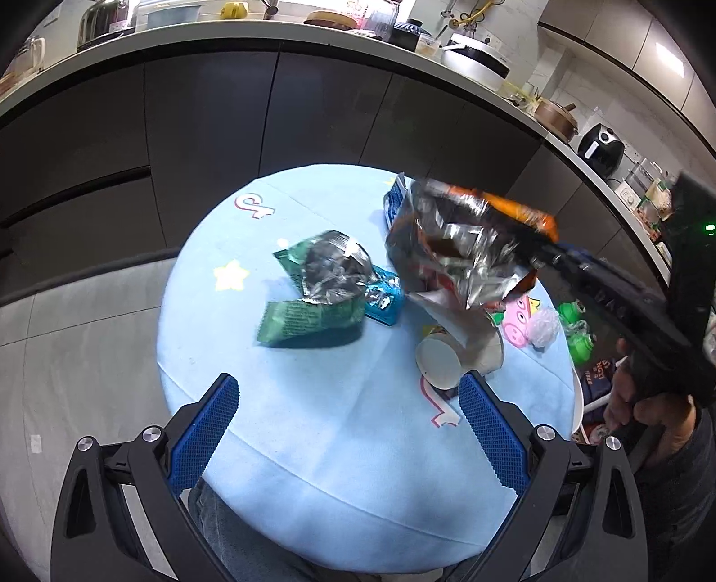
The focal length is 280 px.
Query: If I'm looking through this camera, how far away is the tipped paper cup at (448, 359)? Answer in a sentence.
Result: From the viewpoint of this photo, the tipped paper cup at (448, 359) is 22.4 cm away.
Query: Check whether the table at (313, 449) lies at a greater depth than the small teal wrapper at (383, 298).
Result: no
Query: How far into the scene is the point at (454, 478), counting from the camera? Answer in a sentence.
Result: The point at (454, 478) has a depth from the camera of 19.8 cm.
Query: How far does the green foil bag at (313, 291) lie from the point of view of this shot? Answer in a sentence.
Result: Looking through the camera, the green foil bag at (313, 291) is about 22.0 cm away.
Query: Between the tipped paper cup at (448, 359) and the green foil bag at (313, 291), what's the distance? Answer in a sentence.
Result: The distance from the tipped paper cup at (448, 359) to the green foil bag at (313, 291) is 12.8 cm.
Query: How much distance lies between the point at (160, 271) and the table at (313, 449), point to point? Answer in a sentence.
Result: Between the point at (160, 271) and the table at (313, 449), the distance is 96.3 cm.
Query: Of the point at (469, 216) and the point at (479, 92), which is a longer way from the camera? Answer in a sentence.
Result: Of the two, the point at (469, 216) and the point at (479, 92), the farther is the point at (479, 92).
